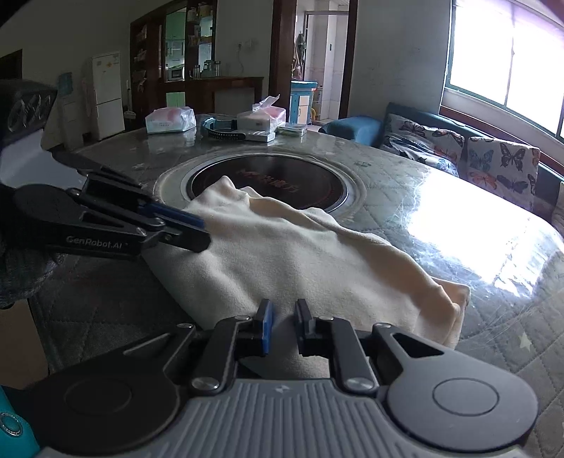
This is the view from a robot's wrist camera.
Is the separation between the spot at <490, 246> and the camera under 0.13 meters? Nope.
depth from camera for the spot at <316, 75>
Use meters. 3.90 meters from the camera.
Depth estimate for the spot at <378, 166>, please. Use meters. Somewhere near 0.48 meters.
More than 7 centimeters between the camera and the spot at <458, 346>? Yep.
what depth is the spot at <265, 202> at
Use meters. That's 0.27 meters.
